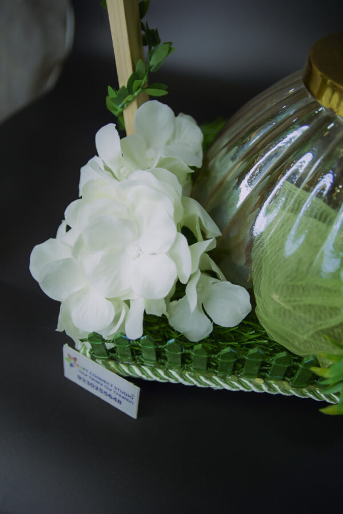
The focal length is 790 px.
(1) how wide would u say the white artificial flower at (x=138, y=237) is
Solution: 0.146m
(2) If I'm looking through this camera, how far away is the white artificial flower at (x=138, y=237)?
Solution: 0.478m
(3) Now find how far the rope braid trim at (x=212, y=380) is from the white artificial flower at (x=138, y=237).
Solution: 0.116m
